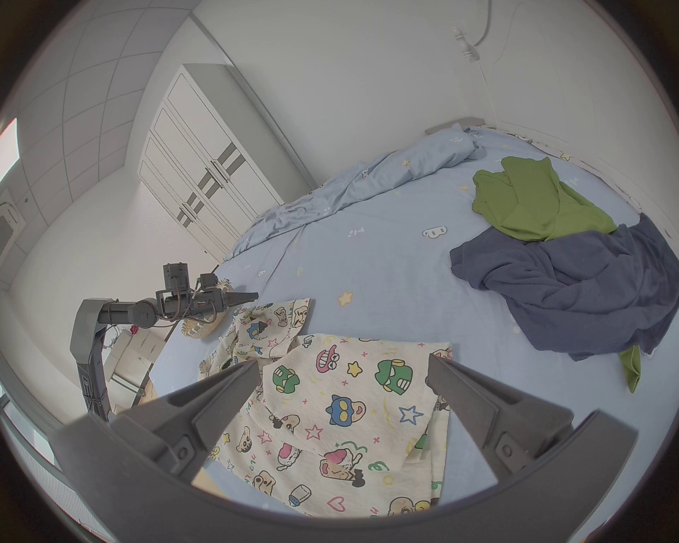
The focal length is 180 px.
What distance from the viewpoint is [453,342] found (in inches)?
8.08

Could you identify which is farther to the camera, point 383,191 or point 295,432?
point 383,191

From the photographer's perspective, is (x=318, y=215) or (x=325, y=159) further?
(x=325, y=159)

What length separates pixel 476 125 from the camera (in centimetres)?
77.4

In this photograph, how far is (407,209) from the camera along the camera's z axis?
0.48 metres

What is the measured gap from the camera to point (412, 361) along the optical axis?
0.655ft

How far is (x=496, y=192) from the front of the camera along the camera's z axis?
27.0 centimetres

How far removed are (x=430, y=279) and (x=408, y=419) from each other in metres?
0.22

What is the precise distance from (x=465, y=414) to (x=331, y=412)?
216 millimetres

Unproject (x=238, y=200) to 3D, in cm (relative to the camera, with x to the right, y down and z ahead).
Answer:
(-90.7, -64.3, 147.1)

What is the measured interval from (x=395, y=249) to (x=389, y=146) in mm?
1425

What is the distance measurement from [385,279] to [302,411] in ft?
0.88

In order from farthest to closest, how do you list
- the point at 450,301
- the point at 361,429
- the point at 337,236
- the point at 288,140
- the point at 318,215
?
the point at 288,140 → the point at 318,215 → the point at 337,236 → the point at 450,301 → the point at 361,429

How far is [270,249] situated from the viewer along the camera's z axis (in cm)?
83.3

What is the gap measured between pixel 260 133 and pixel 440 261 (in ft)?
5.73

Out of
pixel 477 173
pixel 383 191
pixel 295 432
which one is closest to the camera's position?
pixel 295 432

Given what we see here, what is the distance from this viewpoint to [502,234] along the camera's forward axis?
0.26m

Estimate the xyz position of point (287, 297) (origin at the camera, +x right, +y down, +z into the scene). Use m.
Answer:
(-0.138, 0.067, 0.476)

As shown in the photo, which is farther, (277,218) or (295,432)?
(277,218)

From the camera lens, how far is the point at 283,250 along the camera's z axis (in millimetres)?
731

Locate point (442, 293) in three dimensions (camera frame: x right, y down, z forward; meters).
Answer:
(0.162, 0.033, 0.264)

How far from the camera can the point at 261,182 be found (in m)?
1.31

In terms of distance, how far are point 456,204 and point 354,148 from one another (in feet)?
4.59
